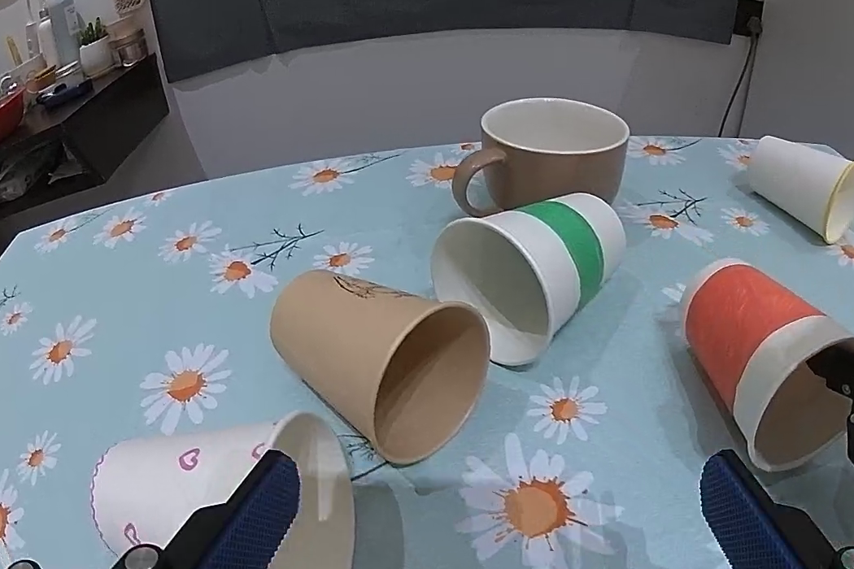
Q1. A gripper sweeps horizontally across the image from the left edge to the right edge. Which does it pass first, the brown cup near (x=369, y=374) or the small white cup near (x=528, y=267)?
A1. the brown cup

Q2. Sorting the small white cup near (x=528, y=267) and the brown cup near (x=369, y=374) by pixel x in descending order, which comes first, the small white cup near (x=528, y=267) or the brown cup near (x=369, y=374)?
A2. the small white cup

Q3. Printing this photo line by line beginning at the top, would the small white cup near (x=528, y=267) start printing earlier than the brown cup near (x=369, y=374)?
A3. yes

